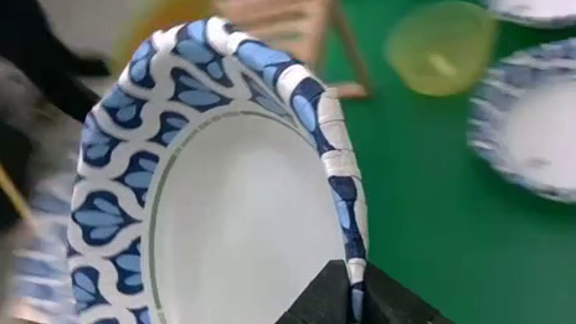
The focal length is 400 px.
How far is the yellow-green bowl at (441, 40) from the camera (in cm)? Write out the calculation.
Physical size ~ 12.1 cm
Opposite edges: (386, 48), (492, 48)
Size in pixels = 492 - 386 = 106 px
Distance = focal length * physical size / size in pixels = 400 * 12.1 / 106 = 45.7 cm
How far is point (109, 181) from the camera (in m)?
0.188
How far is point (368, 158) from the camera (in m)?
0.492
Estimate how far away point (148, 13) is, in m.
0.386
